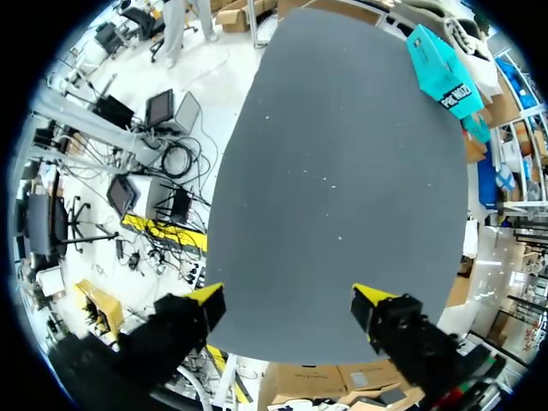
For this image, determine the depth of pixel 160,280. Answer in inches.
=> 41.9 in
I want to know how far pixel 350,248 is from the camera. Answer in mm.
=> 330 mm
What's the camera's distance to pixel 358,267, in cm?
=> 33.1 cm
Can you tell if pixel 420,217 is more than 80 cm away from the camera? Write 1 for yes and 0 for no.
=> 0
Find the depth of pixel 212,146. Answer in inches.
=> 37.9 in
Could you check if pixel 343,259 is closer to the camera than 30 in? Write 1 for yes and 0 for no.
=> 1
